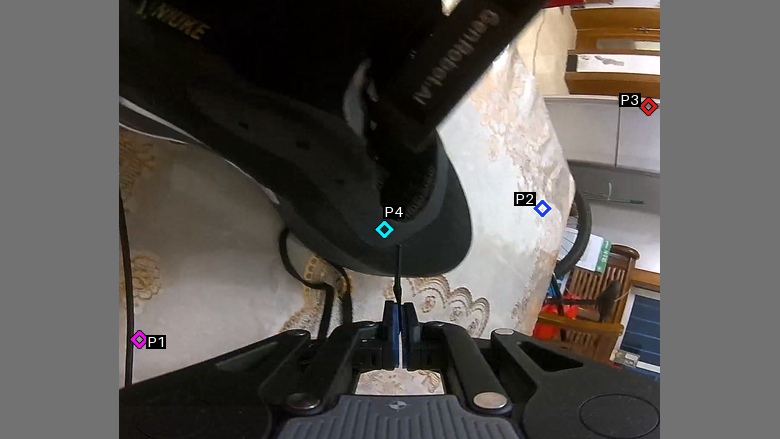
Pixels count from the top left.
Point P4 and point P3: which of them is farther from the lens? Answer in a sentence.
Point P3, it's more distant.
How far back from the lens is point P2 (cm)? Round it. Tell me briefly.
Approximately 54 centimeters.
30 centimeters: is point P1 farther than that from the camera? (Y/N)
N
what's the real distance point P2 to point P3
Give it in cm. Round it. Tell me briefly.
About 185 centimeters.
